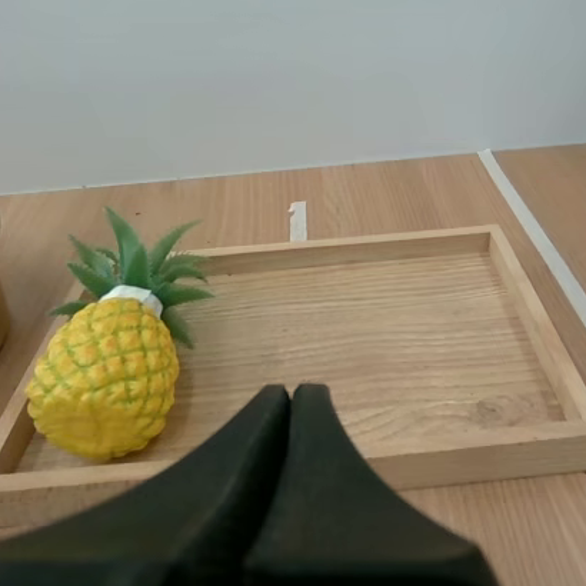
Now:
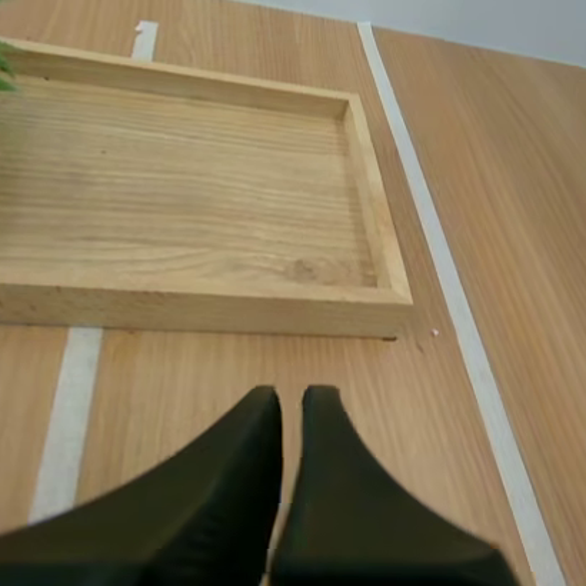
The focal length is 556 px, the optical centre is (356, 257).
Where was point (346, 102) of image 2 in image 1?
[488, 234]
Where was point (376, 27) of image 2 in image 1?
[496, 152]
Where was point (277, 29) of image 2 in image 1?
[407, 178]
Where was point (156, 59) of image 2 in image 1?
[310, 234]
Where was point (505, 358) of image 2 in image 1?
out of view
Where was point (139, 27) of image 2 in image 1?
[291, 209]
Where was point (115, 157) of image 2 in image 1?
[295, 333]
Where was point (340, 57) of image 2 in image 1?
[470, 189]
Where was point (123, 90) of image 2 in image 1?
[290, 270]
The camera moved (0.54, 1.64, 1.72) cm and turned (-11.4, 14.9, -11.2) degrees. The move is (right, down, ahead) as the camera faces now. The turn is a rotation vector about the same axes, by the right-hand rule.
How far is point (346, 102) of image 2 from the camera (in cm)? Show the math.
In image 1: (488, 234)
Lens distortion: small
With the camera's turn undone = (488, 234) rotated by (11.4, -14.9, 11.2) degrees = (356, 135)
Parallax in y = 135 − 102 = 33 px
Pixels from centre = 135 − 257 = -122 px
Depth = (focal length × move down − pixels from centre × move ahead) / parallax = (556 × 1.64 − (-122) × 1.72) / 33 = (911.84 − (-209.84)) / 33 = 1121.68 / 33 = 34.0 cm
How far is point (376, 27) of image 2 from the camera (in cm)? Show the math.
In image 1: (496, 152)
Lens distortion: small
With the camera's turn undone = (496, 152) rotated by (11.4, -14.9, 11.2) degrees = (381, 54)
Parallax in y = 54 − 27 = 27 px
Pixels from centre = 54 − 257 = -203 px
Depth = (focal length × move down − pixels from centre × move ahead) / parallax = (556 × 1.64 − (-203) × 1.72) / 27 = (911.84 − (-349.16)) / 27 = 1261 / 27 = 46.7 cm
